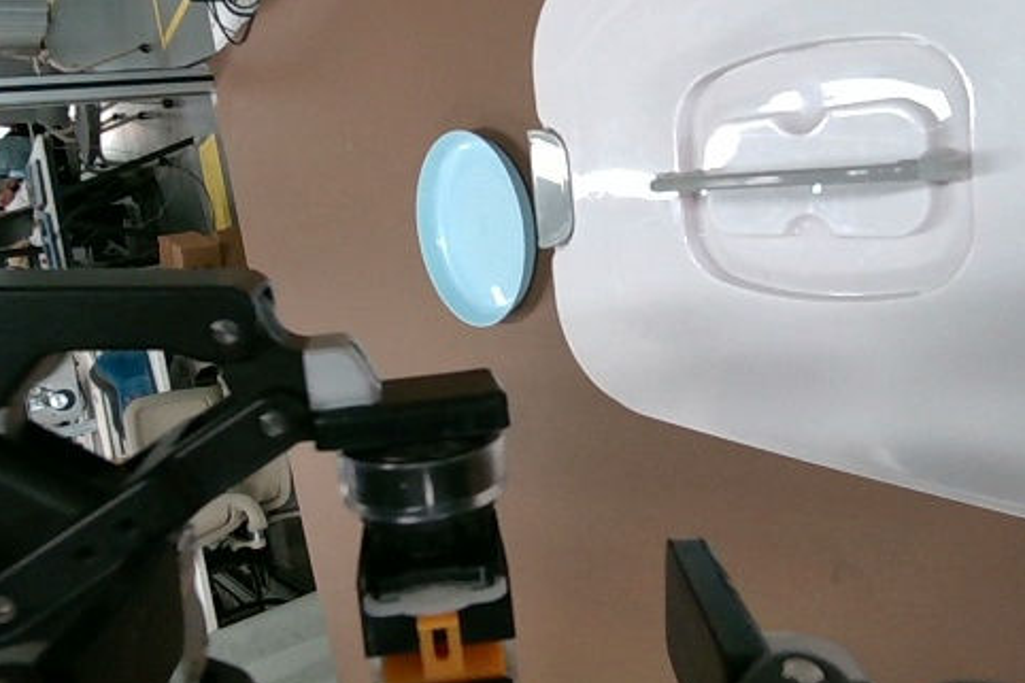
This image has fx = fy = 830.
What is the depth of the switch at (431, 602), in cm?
15.2
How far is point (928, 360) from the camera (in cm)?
28.7
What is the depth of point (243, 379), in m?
0.148
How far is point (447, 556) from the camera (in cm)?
15.1
